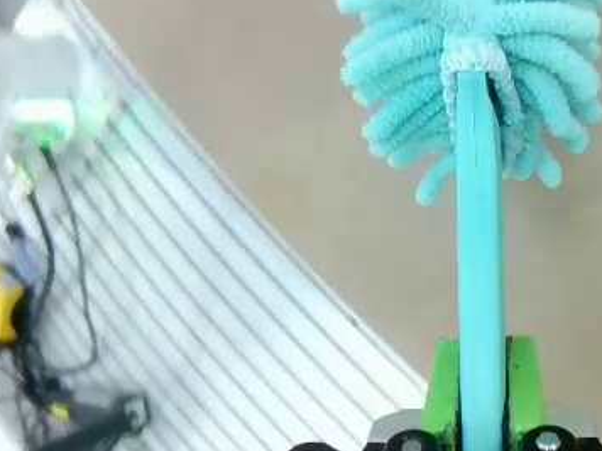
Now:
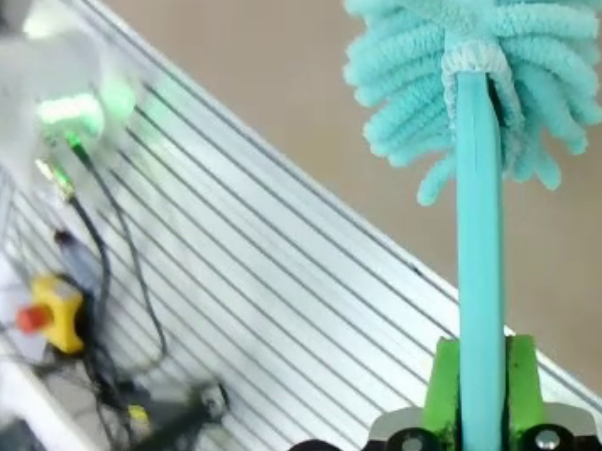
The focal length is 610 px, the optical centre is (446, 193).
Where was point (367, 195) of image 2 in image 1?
[314, 245]
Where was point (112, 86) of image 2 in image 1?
[89, 97]
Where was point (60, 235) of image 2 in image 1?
[11, 227]
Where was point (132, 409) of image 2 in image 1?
[56, 406]
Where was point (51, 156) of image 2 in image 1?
[17, 150]
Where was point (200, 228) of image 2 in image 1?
[149, 247]
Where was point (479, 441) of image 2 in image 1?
moved
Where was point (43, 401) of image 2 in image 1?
out of view
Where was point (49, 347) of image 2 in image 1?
out of view
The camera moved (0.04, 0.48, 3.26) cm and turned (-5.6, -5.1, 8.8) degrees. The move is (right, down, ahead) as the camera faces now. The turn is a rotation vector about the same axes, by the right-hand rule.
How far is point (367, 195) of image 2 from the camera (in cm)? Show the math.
Same point in image 1: (314, 245)
Lens distortion: small
Without the rotation = (314, 245) rotated by (5.6, 5.1, -8.8) degrees = (375, 200)
Disparity in x = 375 − 367 = 8 px, too small to triangulate
Depth by eye ≈ 40.2 cm
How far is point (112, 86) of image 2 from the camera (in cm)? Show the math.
Same point in image 1: (89, 97)
Lens distortion: too large to triangulate
Depth by eye ≈ 61.6 cm
